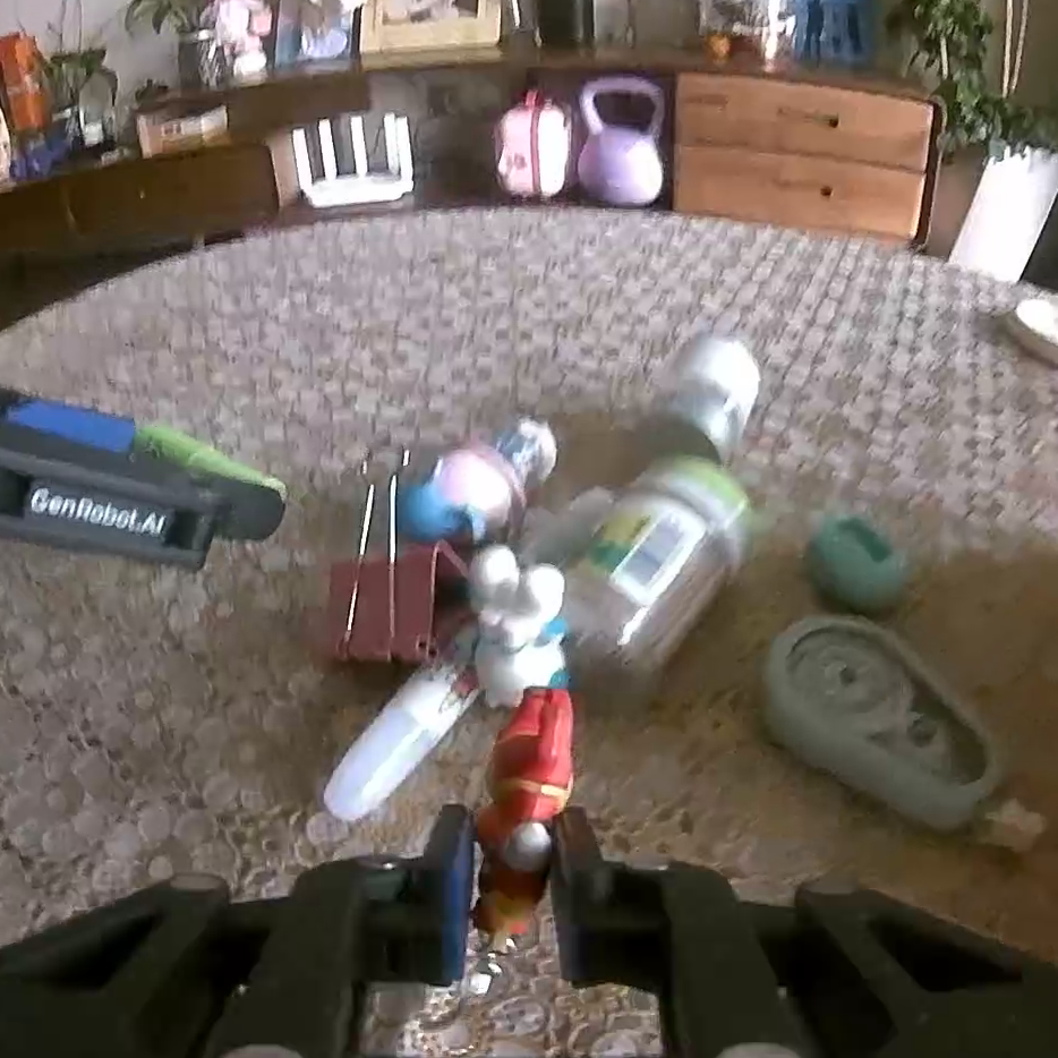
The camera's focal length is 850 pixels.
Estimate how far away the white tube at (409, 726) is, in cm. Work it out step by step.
Actual size ≈ 5.6 cm
Edges: (331, 814), (464, 666)
Size in the image = √((464 − 331)² + (814 − 666)²) = 199 px
Depth = focal length × actual size / size in the image = 850 × 5.6 / 199 = 23.9 cm
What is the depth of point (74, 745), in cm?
24.8
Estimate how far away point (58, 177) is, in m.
1.62
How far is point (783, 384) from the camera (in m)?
0.39
